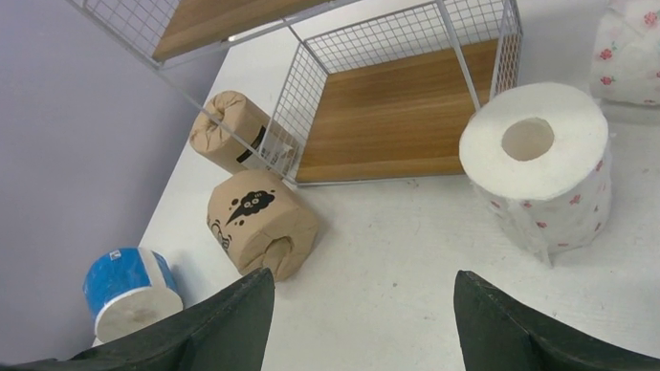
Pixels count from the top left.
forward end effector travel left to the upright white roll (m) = 0.15
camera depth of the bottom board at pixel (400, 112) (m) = 0.55
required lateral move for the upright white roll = right
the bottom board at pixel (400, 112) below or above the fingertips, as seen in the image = above
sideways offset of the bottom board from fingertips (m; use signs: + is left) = -0.04
